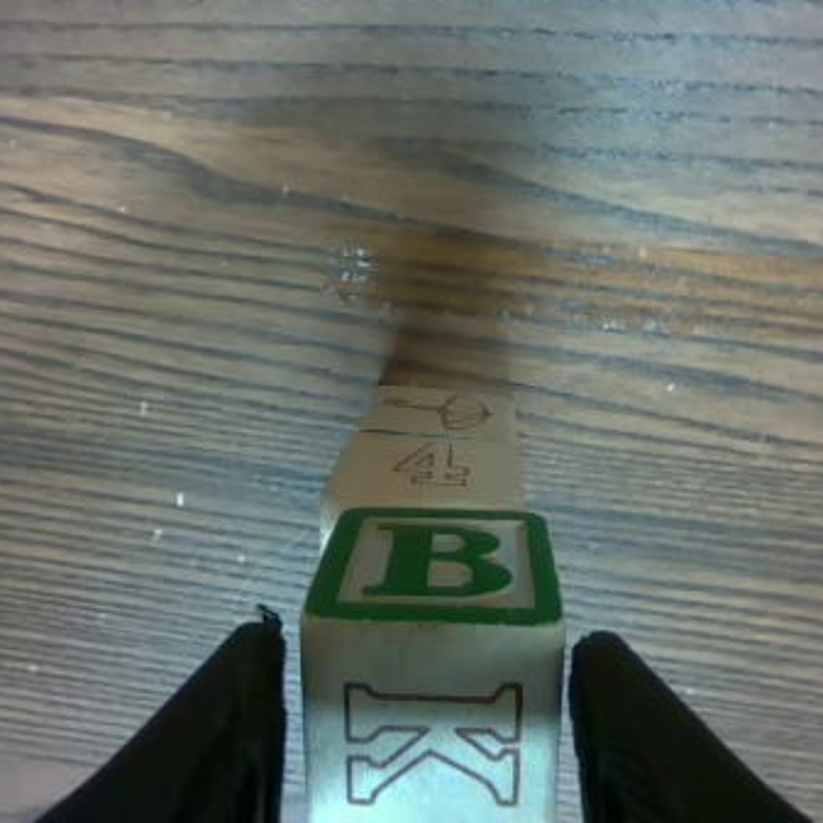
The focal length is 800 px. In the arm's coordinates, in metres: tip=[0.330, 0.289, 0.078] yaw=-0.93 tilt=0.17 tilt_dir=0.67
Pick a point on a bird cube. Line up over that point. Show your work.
Bird cube: at (433, 636)
Going straight down, the gripper lands at: (447, 671)
Gap right in the image ≈ -0.001 m
Gap up in the image ≈ 0.007 m
Image right, in the arm's axes = (cos(yaw), sin(yaw)) = (cos(-0.93), sin(-0.93)) = (0.598, -0.802)
Image up, in the arm's axes = (-sin(yaw), cos(yaw)) = (0.802, 0.598)
Move = gap right * image right + gap up * image up = -0.001 * (0.598, -0.802) + 0.007 * (0.802, 0.598) = (0.005, 0.005) m
Target = tip + move = (0.330, 0.289) + (0.005, 0.005) = (0.335, 0.294) m
Distance to move = sqrt(0.005^2 + 0.005^2) = 0.007 m
Lined up already (within 0.02 m)? 0.007 < 0.02, so yes
